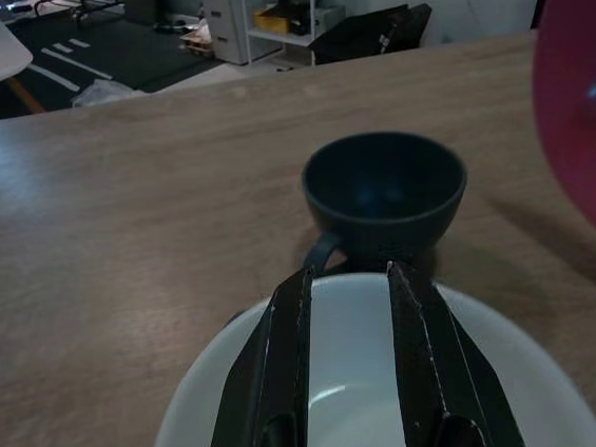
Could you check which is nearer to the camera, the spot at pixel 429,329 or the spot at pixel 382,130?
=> The spot at pixel 429,329 is nearer.
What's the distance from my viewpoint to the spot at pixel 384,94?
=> Looks like 47.3 cm.
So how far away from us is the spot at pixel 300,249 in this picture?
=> Estimated at 29.5 cm.
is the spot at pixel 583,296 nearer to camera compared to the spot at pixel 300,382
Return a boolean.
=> False
